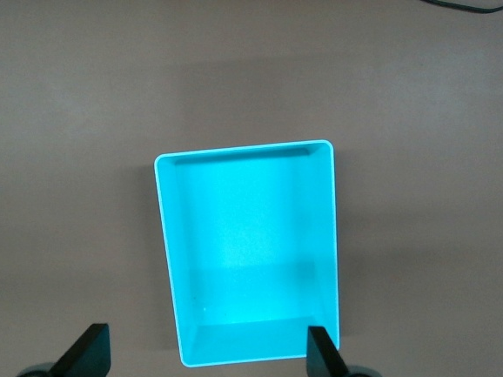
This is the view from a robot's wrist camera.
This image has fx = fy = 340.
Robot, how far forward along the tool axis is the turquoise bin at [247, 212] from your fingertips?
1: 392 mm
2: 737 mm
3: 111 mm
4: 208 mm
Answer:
1
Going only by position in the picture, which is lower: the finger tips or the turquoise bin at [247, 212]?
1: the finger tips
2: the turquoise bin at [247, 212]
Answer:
1
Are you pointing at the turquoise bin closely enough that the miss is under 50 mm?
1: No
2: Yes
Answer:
2
